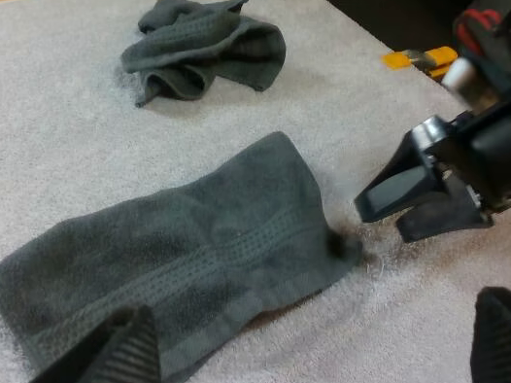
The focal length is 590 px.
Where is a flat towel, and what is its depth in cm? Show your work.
Pixel: (182, 249)
Opposite edges: (30, 361), (316, 182)
Apparent size = sqrt((316 - 30)**2 + (361 - 182)**2) = 337 px
Real size ~ 27.1 cm
Distance = focal length * real size / apparent size = 590 * 27.1 / 337 = 47.4 cm
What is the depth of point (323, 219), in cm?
51.4
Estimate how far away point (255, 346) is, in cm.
42.6
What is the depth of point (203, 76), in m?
0.59
